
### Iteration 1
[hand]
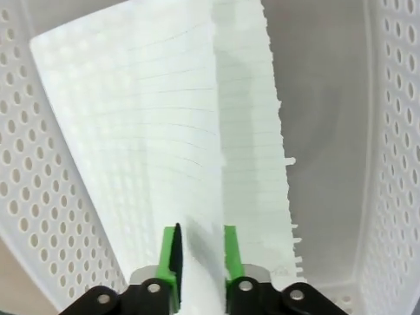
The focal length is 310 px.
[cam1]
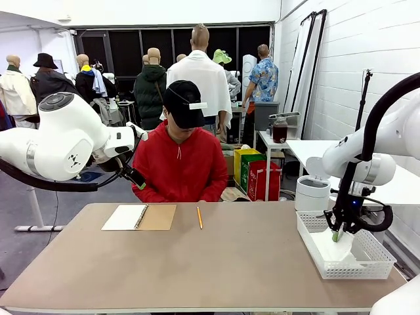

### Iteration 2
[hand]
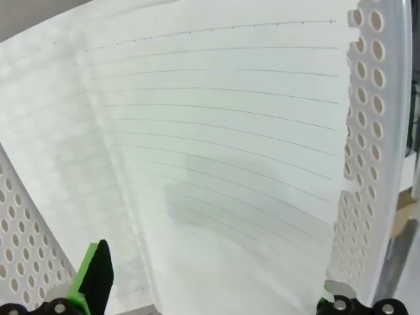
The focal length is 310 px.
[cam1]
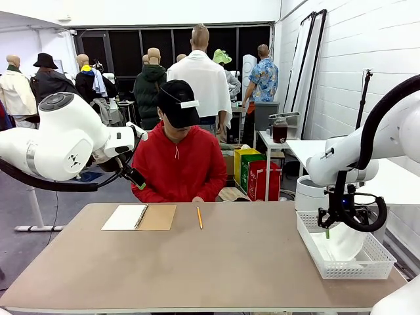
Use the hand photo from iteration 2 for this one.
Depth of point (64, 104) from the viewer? Roughly 15.9 centimeters
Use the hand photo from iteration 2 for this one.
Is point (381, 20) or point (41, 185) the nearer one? Point (381, 20)
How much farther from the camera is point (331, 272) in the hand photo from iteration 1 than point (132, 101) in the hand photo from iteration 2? 6.8 centimeters
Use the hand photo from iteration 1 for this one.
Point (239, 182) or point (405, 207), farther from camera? Point (239, 182)
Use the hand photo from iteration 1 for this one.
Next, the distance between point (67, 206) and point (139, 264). Roughly 8.3 centimeters
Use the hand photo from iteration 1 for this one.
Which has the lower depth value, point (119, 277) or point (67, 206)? Point (67, 206)
